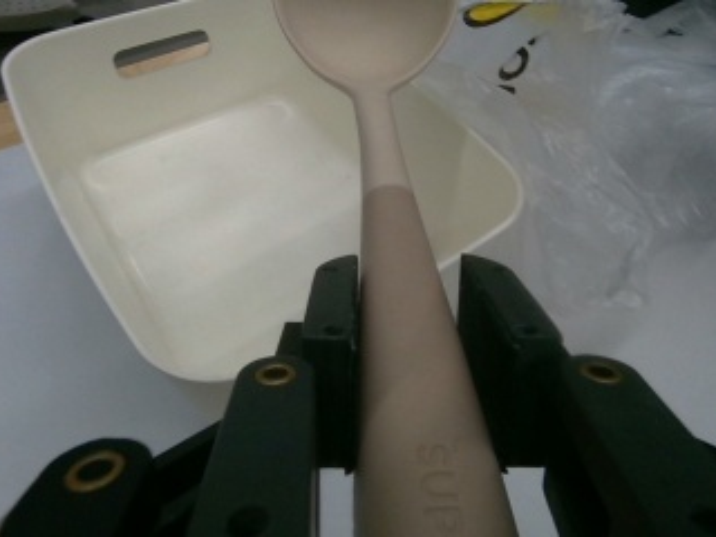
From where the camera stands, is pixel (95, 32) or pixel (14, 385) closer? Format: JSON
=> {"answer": "pixel (14, 385)"}
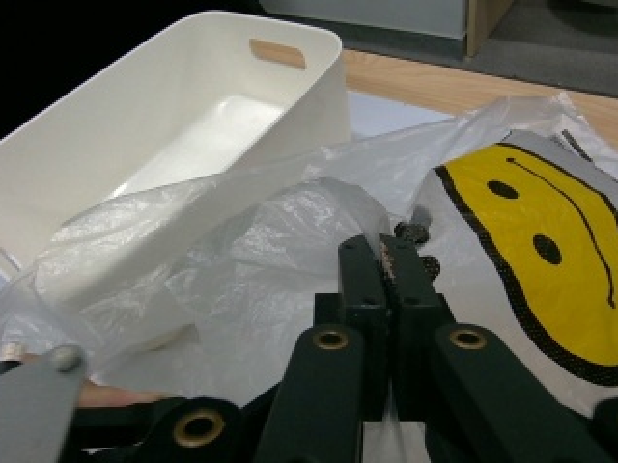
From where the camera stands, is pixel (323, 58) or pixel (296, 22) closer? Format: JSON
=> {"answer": "pixel (323, 58)"}
